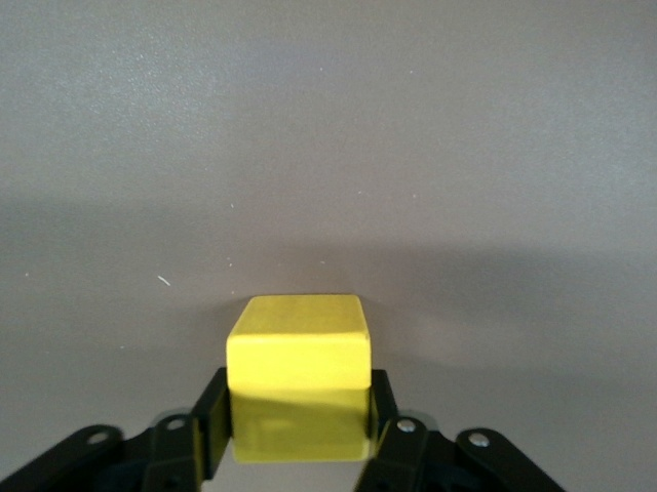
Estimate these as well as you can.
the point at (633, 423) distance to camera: 8 inches
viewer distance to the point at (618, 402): 8 inches
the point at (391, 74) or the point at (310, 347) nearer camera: the point at (310, 347)
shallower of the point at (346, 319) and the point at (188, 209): the point at (346, 319)
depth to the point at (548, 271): 7 inches
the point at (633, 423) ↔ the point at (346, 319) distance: 6 inches
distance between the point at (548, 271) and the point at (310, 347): 5 inches
